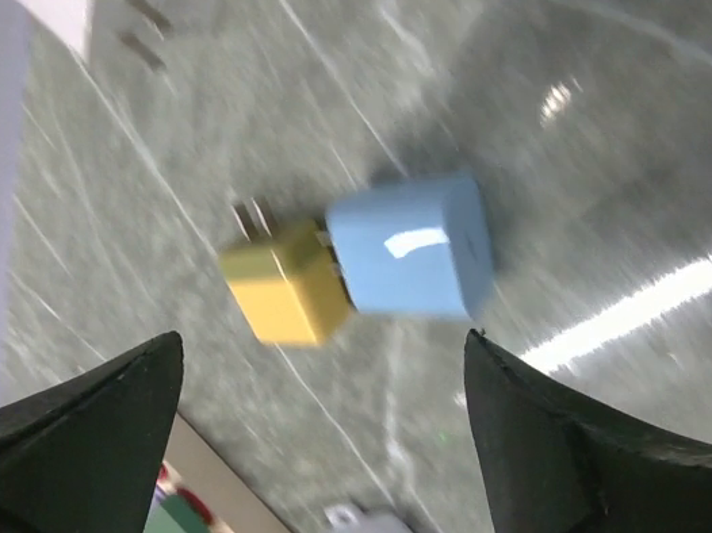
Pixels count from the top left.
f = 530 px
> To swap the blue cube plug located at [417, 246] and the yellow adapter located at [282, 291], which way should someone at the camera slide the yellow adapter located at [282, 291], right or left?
right
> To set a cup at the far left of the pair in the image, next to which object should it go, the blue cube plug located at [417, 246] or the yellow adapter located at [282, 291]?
the yellow adapter
